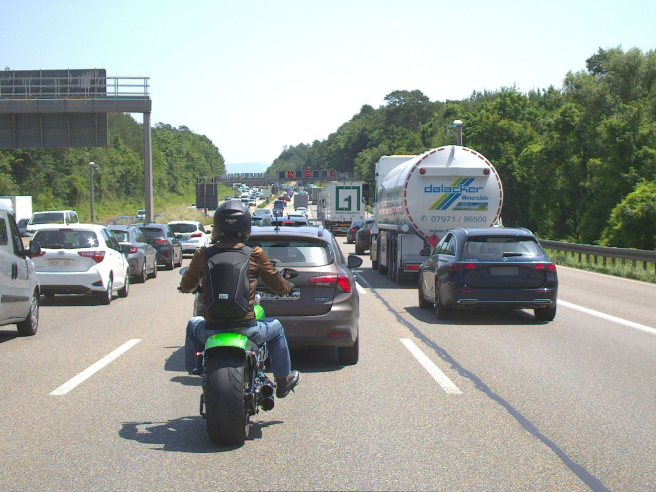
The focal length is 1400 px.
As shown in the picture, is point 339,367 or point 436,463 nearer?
point 436,463

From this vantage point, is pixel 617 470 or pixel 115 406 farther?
pixel 115 406

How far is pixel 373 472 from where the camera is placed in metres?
8.53

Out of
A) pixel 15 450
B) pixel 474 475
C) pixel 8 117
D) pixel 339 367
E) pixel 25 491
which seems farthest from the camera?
pixel 8 117

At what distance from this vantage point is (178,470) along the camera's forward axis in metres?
8.61

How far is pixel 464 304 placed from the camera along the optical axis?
21366 mm

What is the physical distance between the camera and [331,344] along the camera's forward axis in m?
14.1

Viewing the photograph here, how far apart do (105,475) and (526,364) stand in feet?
25.8

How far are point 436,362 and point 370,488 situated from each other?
24.1 ft

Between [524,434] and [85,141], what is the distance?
64553mm

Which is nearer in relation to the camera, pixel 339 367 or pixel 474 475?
pixel 474 475

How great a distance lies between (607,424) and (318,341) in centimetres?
397

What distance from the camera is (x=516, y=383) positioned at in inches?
532

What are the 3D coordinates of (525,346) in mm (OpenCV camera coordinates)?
(2478, 1255, 17701)

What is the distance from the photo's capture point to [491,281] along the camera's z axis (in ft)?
69.4

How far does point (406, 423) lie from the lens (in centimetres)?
1069

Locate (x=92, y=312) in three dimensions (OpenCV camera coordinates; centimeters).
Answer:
(-397, 111, 2371)

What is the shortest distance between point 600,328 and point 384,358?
5.80 m

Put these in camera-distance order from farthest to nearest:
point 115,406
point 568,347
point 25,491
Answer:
point 568,347 → point 115,406 → point 25,491

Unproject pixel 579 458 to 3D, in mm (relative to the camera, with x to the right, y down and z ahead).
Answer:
(1630, 1368, 9125)

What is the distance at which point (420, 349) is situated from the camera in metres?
17.0

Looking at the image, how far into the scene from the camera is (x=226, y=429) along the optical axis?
29.4 feet

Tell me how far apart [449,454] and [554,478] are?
44.3 inches
